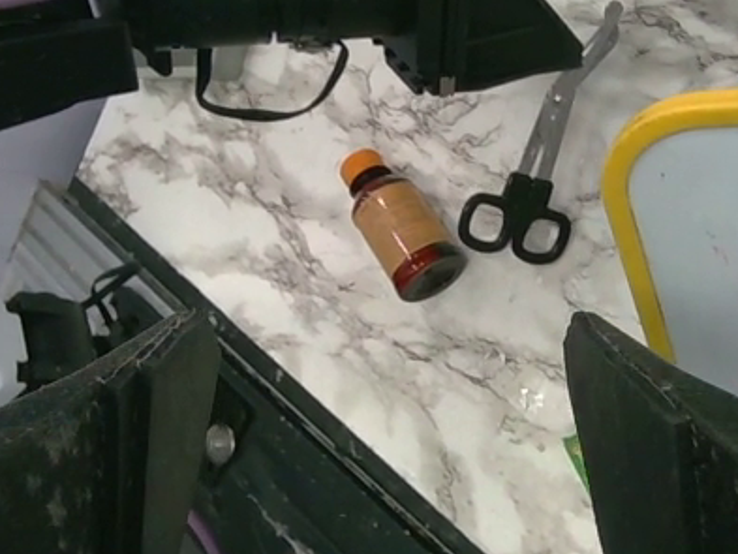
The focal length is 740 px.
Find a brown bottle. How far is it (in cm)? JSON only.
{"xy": [412, 243], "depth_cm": 42.4}
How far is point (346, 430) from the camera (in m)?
0.487
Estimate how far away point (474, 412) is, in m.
0.432
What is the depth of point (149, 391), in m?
0.111
